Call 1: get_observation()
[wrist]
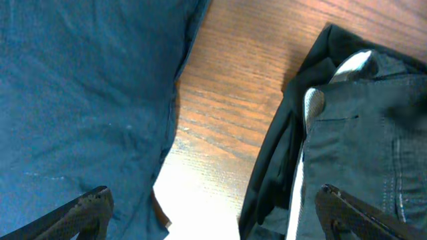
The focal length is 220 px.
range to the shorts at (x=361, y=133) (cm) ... 25
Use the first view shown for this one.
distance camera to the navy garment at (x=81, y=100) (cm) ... 17
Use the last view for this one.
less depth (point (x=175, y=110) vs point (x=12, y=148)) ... point (x=12, y=148)
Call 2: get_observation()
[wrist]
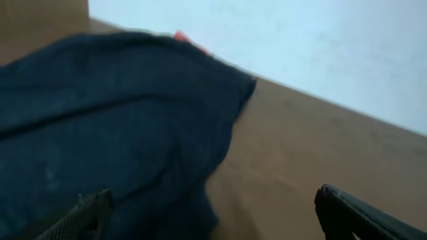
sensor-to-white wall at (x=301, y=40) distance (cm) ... 52
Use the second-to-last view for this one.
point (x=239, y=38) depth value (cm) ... 25
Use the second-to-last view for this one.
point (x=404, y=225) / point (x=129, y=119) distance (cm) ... 19
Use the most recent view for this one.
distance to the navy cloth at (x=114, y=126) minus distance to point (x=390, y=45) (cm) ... -25
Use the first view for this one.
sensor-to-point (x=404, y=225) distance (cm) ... 6
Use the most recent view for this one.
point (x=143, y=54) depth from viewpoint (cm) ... 32
